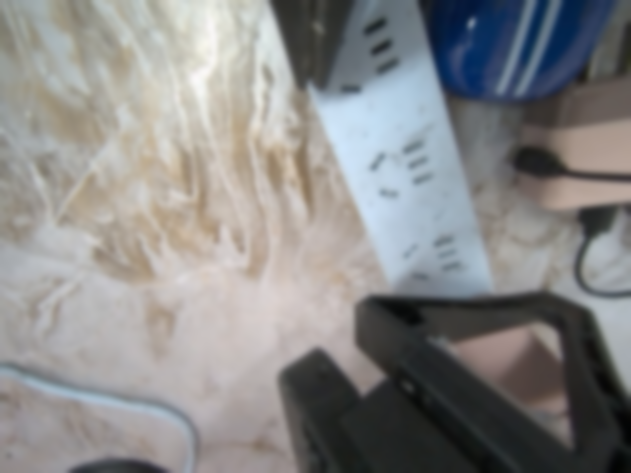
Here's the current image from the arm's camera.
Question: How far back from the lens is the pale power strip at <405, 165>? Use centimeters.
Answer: 10.8

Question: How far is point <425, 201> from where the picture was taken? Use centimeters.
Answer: 11.4

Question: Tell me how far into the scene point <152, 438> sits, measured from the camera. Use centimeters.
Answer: 26.4

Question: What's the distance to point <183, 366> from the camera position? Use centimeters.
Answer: 21.5

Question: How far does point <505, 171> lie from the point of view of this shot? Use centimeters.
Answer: 12.7

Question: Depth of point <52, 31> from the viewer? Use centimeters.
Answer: 12.4

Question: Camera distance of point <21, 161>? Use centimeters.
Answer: 15.5

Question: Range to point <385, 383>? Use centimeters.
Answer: 6.8

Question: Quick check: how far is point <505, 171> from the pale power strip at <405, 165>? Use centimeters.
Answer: 5.7

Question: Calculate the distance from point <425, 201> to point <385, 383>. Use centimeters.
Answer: 7.3

